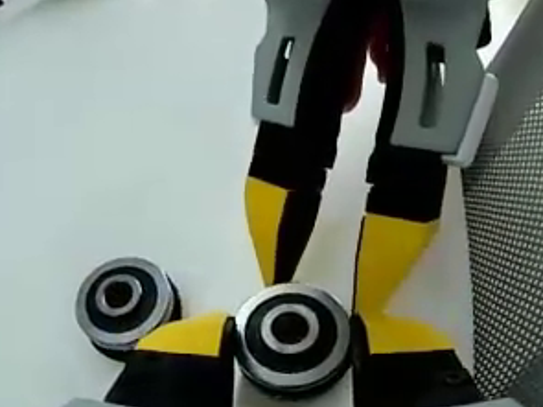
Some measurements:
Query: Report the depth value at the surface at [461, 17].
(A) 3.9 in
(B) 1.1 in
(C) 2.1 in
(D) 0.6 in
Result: A
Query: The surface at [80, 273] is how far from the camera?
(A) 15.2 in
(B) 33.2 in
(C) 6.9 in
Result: C
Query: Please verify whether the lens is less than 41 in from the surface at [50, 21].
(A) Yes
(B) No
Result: A
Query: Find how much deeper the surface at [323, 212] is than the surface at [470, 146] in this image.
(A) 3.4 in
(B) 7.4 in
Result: A
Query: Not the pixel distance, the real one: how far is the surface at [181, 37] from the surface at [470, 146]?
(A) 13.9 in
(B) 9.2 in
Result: A
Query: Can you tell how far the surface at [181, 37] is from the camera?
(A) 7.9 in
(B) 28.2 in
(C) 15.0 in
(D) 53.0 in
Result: C
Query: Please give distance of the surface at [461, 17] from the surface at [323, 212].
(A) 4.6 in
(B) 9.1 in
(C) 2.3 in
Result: A
